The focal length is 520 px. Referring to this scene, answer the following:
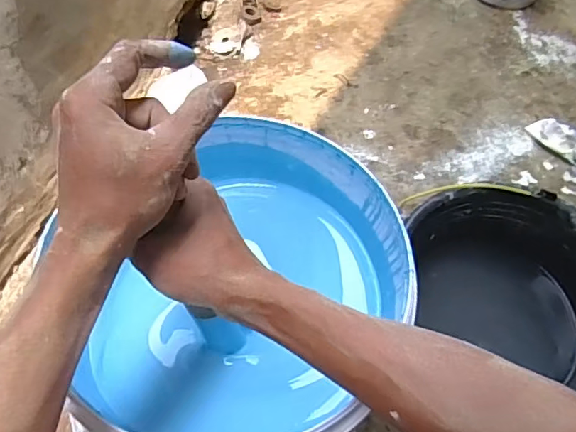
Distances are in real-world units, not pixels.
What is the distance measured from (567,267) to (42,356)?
65.7cm

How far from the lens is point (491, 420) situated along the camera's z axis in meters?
0.28

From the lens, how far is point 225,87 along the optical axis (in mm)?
312

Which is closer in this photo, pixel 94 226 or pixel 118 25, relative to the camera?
pixel 94 226

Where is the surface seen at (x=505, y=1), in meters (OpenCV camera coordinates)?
(0.486, -0.480, 1.176)

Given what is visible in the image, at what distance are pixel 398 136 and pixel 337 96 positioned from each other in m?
0.15

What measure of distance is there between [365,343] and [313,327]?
32 millimetres

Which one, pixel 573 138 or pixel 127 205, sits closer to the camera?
pixel 127 205

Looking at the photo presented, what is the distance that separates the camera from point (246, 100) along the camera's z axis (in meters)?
1.02

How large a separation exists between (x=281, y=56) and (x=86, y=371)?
2.617ft

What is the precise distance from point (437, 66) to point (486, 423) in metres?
0.93

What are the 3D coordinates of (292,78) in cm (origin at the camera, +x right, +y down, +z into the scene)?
(1.0, -28.0, 106.5)

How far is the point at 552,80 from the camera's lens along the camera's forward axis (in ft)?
3.54

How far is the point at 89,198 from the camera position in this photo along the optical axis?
287 mm

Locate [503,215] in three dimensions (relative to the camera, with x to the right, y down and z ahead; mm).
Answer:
(295, -1, 721)

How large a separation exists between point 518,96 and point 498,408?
35.81 inches

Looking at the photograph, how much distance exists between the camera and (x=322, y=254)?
1.993 ft

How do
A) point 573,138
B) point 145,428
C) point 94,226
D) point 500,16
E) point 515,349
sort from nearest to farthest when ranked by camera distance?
1. point 94,226
2. point 145,428
3. point 515,349
4. point 573,138
5. point 500,16

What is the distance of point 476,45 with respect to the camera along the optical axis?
1.11 meters

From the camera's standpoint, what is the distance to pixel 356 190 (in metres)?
0.50

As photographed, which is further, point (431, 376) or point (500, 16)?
point (500, 16)

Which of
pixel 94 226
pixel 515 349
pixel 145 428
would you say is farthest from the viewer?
pixel 515 349

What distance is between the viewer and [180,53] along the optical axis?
0.33 m
